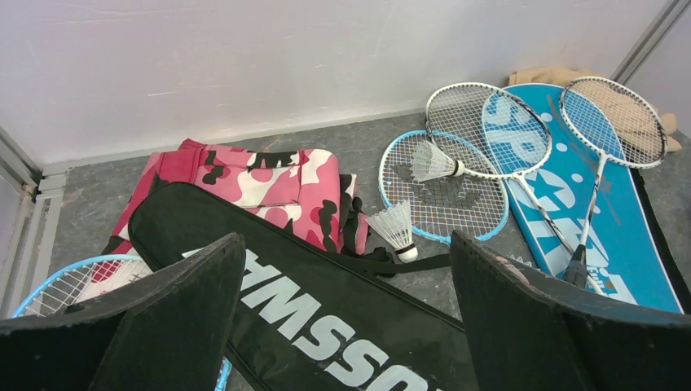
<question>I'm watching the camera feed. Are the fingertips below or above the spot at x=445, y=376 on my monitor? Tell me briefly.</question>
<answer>The fingertips appear above the spot at x=445, y=376 in the image.</answer>
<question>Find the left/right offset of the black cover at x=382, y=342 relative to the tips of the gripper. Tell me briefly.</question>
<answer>Roughly 1.4 inches right.</answer>
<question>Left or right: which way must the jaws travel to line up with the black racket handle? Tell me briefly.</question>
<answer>My answer: right.</answer>
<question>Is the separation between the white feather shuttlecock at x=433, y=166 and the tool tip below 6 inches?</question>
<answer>no</answer>
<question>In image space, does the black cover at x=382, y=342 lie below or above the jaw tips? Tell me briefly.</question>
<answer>In the picture, the black cover at x=382, y=342 is below the jaw tips.</answer>
